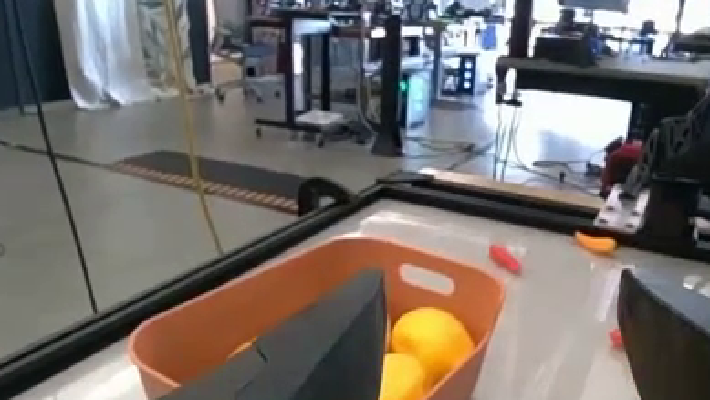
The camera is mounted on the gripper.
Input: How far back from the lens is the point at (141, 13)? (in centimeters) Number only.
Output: 570.1
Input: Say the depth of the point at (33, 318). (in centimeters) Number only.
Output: 222.2
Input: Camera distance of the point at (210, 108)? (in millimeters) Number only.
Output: 5815
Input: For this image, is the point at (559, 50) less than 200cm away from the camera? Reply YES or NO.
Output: YES
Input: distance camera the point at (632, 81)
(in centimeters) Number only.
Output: 117.3
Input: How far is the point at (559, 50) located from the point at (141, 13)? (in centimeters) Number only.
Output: 519.7
